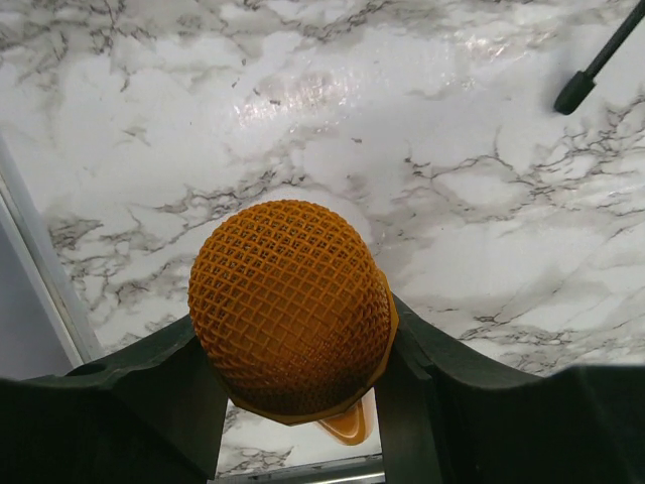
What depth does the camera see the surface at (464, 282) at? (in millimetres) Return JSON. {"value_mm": 264}
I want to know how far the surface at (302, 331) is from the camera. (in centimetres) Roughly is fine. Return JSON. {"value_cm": 9}
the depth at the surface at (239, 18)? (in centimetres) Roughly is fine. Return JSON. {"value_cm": 22}
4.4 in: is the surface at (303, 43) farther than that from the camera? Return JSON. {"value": true}
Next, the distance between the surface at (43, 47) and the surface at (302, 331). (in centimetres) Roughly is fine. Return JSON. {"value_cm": 26}
